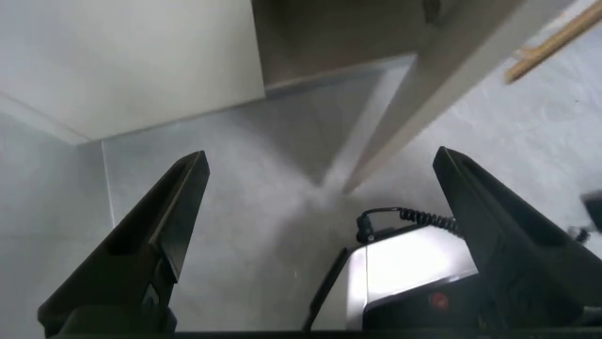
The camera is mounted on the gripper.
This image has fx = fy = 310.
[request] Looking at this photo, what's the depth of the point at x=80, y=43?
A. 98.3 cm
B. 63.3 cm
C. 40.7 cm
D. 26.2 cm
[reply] C
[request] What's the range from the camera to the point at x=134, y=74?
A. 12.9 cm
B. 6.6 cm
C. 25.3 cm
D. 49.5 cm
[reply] D
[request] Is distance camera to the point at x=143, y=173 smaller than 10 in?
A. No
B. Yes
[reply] A
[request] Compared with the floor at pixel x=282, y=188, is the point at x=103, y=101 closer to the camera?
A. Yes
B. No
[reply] A
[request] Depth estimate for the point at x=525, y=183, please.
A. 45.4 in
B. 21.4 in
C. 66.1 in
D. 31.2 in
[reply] D
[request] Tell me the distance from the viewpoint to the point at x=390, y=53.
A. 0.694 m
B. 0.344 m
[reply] A
